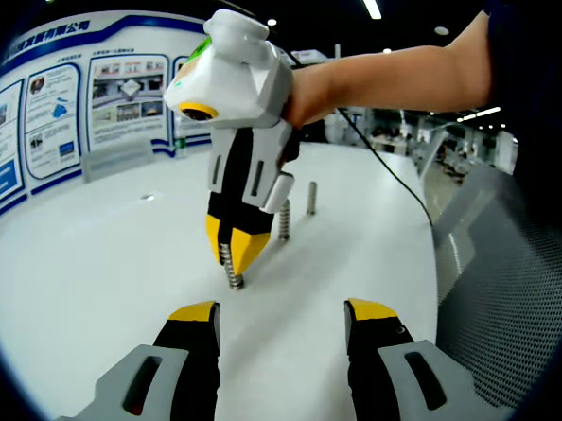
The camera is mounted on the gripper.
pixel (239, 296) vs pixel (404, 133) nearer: Pixel (239, 296).
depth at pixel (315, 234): 29.6 cm.
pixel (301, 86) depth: 13.7 cm.
